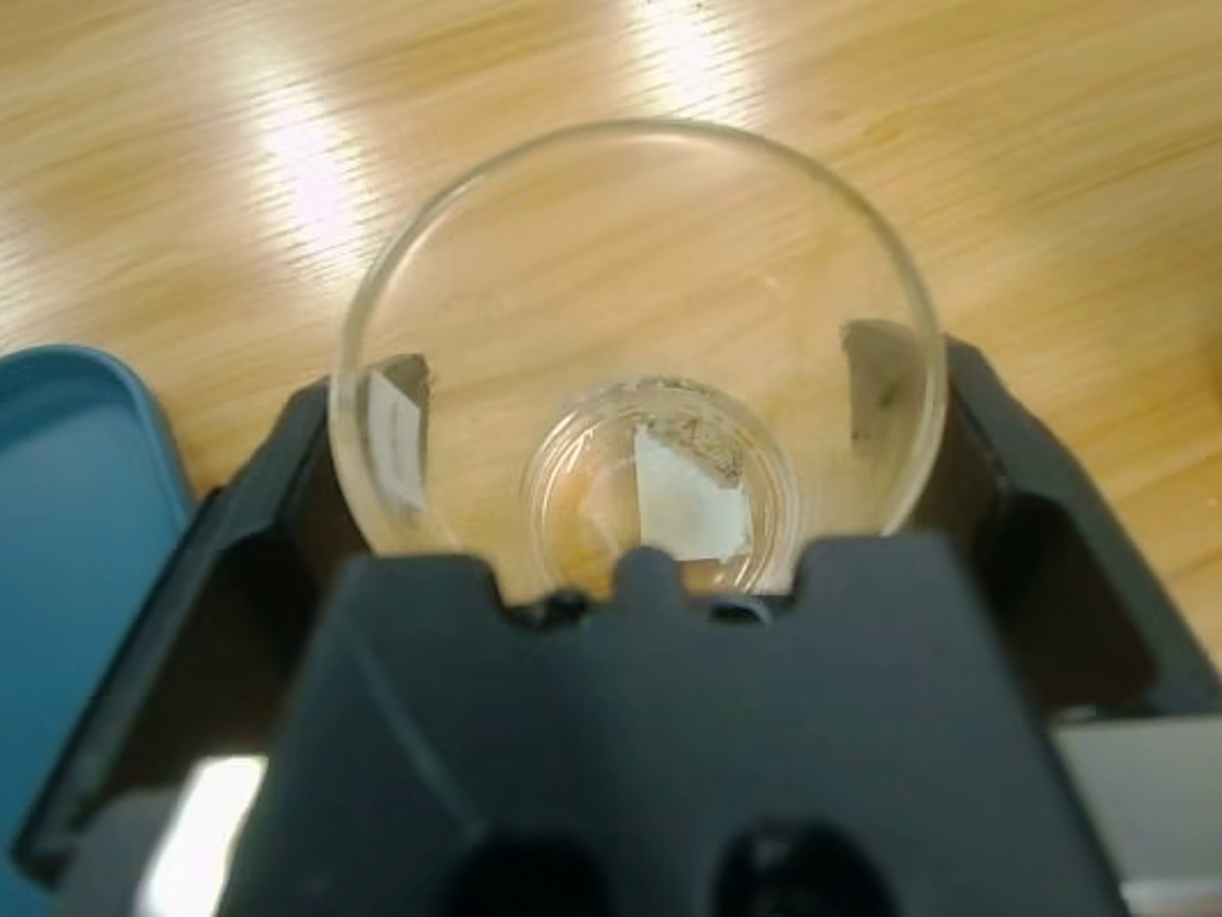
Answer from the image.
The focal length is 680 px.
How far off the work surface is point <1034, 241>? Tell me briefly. Measured up from the work surface, point <1034, 241> is at 0.0 cm.
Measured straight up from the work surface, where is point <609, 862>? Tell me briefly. Relative to the work surface, the height of point <609, 862> is 10.5 cm.
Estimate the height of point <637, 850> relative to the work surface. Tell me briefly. Relative to the work surface, the height of point <637, 850> is 10.4 cm.
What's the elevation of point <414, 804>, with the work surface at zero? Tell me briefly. Measured up from the work surface, point <414, 804> is at 10.3 cm.
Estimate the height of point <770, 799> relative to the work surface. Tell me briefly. Relative to the work surface, the height of point <770, 799> is 10.3 cm.
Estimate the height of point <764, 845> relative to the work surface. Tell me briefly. Point <764, 845> is 10.3 cm above the work surface.
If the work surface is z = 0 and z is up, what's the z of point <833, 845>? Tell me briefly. Point <833, 845> is 10.3 cm above the work surface.
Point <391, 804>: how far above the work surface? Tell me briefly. Point <391, 804> is 10.3 cm above the work surface.
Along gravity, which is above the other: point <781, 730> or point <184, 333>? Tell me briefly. The one that's higher is point <781, 730>.
